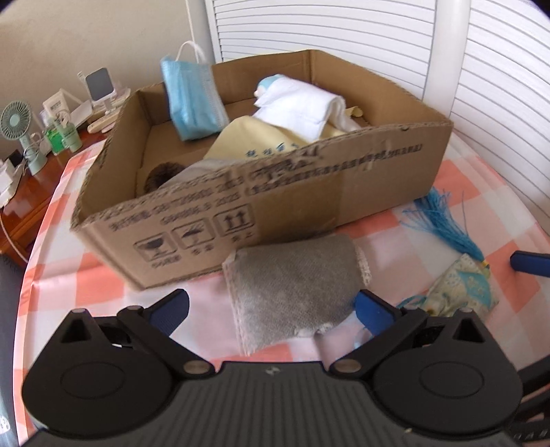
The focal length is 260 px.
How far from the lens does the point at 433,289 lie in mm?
134

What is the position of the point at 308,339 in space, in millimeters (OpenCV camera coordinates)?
(22, 63, 139)

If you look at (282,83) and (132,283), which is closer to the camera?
(132,283)

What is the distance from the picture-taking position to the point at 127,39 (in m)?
0.54

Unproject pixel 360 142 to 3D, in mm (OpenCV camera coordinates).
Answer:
(48, -47, 125)

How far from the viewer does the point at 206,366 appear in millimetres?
62

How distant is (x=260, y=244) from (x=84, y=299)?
0.15 m

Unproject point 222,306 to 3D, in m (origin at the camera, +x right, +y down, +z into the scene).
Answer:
(-0.031, 0.048, 0.158)

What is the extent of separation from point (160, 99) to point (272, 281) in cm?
28.1

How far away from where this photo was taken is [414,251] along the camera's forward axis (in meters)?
0.17

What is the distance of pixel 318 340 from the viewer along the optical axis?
0.14 m

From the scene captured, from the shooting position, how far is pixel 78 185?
263 mm

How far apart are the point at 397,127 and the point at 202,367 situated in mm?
147

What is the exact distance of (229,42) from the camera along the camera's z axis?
0.65 metres

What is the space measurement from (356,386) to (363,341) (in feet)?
0.30

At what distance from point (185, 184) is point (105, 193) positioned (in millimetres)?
83

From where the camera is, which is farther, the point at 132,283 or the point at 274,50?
the point at 274,50

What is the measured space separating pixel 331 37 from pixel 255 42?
27.5cm

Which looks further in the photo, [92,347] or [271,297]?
[271,297]

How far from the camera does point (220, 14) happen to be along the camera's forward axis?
587 millimetres

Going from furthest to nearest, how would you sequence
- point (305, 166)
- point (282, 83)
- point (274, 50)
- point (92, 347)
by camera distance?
1. point (274, 50)
2. point (282, 83)
3. point (305, 166)
4. point (92, 347)

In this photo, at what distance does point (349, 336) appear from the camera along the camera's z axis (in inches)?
5.40

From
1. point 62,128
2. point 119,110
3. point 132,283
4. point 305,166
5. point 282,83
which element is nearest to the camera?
point 305,166
